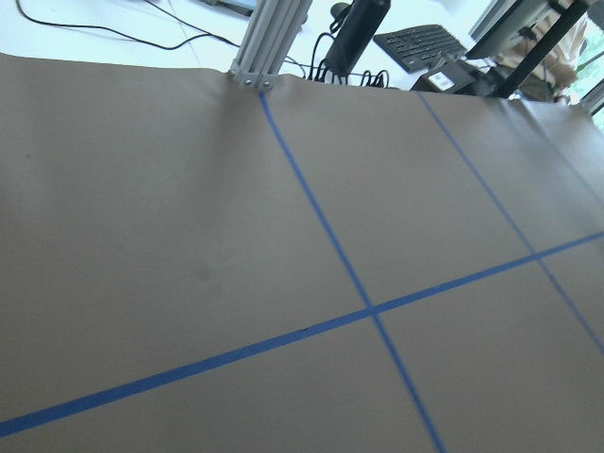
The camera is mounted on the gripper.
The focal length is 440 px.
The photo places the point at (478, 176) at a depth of 809 millimetres.
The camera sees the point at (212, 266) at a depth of 446 millimetres.
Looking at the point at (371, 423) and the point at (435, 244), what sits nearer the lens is the point at (371, 423).
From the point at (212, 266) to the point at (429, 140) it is 526 millimetres.
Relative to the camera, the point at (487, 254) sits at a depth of 677 millimetres.
